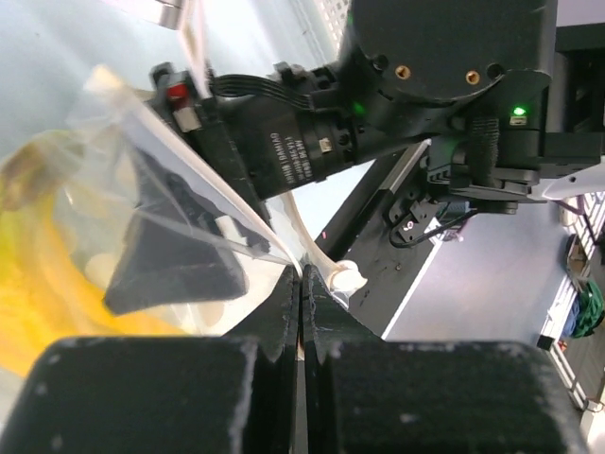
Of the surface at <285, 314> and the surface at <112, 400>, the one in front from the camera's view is the surface at <112, 400>.
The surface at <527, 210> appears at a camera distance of 678 millimetres.
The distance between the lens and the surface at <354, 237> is 440 millimetres.
